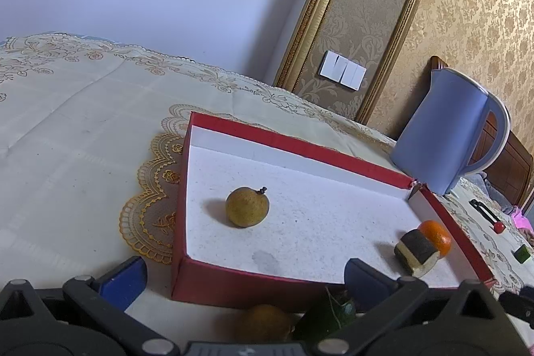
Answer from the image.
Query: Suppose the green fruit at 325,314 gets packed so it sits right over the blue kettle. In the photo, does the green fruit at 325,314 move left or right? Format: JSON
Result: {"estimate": "right"}
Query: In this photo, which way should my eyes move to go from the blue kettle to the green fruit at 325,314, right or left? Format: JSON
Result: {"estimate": "left"}
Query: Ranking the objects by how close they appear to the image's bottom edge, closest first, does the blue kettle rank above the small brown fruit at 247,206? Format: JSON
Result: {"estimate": "no"}
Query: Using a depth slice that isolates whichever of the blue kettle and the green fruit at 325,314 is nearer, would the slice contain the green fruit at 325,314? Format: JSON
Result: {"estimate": "yes"}
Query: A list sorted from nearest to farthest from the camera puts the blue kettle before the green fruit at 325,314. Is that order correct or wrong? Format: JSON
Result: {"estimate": "wrong"}
